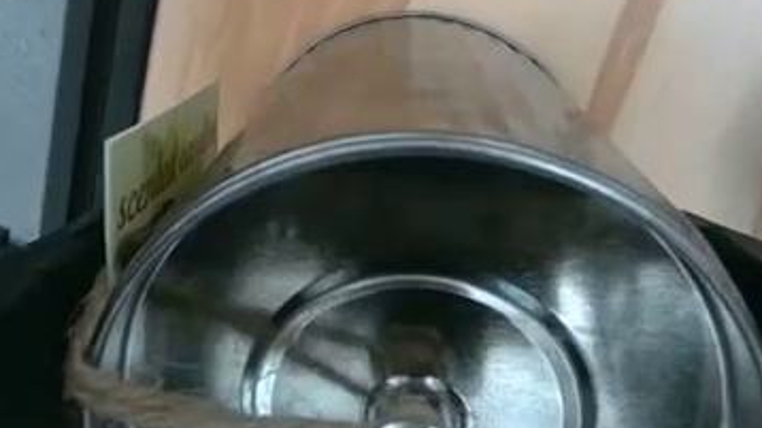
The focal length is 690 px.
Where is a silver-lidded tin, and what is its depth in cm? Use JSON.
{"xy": [426, 260], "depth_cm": 7.3}
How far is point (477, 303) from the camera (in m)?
0.074
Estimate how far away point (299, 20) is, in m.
0.152
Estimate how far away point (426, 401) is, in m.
0.072
